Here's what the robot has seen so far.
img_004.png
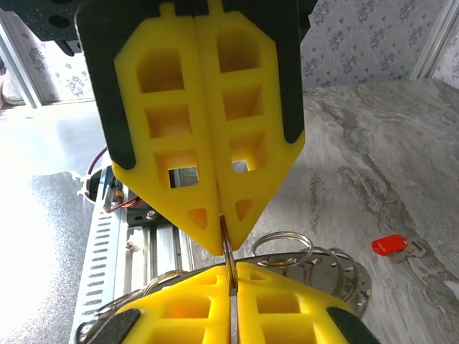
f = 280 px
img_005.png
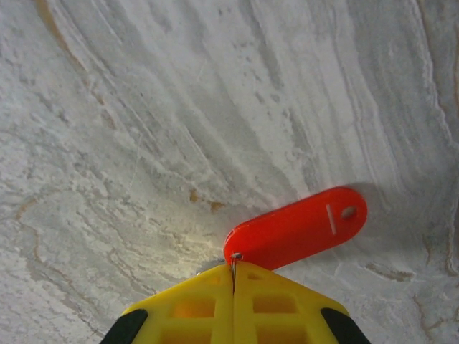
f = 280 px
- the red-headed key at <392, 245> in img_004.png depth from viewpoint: 353 mm
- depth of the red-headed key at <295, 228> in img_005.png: 91 mm
